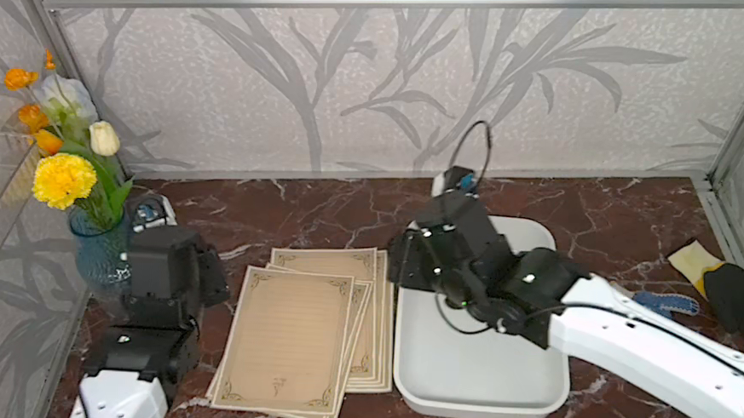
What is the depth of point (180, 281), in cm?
62.3
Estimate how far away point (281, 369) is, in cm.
95.9
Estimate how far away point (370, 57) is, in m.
1.071
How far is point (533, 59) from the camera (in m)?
1.085
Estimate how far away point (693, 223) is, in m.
1.163
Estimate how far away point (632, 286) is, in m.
1.072
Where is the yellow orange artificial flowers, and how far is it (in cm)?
(74, 170), 78.9 cm
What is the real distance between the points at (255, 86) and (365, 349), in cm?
50.5
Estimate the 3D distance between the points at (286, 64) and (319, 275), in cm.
37.0
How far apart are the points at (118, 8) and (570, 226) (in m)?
0.852
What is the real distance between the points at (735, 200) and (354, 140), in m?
0.757
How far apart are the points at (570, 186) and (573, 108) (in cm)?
15.3
